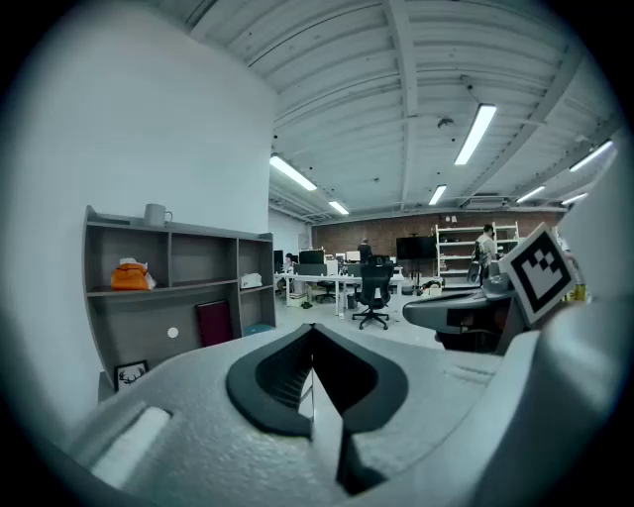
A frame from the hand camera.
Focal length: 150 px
[request] Is the spot at (364, 291) at a shallower depth than the white pack at pixel (251, 281)? (yes/no)
[reply] no
[request] The spot at (232, 317) — depth, in m? Number only.
[reply] 0.70
[request] Say how far the white pack at pixel (251, 281) is from the spot at (326, 243). Measure in m. Number only.
[reply] 4.83
[request] Is the spot at (356, 241) more distant from the camera than 2 m? (yes/no)
[reply] yes
[request] Between the spot at (326, 243) and the spot at (387, 289), what's closest to the camera?
[reply] spot at (387, 289)
[request] What's the spatial distance between the spot at (351, 230) and the spot at (232, 317), in m? Number only.
[reply] 4.94
[request] Distance between the spot at (387, 289) and the spot at (356, 241) please
Measure in m. Number only.
[reply] 3.11
